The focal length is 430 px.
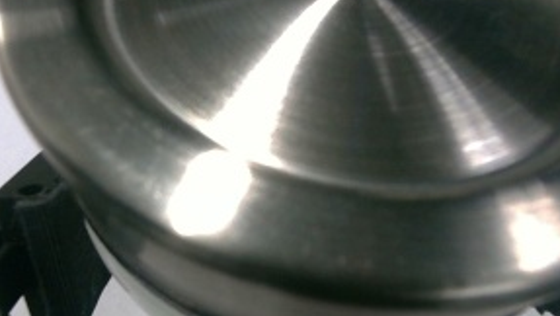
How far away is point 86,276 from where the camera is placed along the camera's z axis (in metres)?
0.083

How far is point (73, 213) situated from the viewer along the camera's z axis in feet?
0.261

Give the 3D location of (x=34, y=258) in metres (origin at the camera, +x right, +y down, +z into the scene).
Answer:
(-0.045, 0.018, 0.075)

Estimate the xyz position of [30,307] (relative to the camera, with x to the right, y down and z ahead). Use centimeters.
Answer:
(-4.9, 2.9, 8.0)

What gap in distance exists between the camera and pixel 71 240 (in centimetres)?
7.9

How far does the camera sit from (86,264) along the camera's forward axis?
0.273ft

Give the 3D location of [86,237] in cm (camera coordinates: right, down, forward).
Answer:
(-3.9, 1.6, 8.3)

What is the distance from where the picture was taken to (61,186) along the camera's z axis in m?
0.078

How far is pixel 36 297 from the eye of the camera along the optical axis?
8.0cm

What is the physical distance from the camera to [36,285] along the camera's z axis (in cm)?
7.9

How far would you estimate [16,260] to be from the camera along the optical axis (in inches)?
2.99

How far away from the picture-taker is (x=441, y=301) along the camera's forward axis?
0.053m
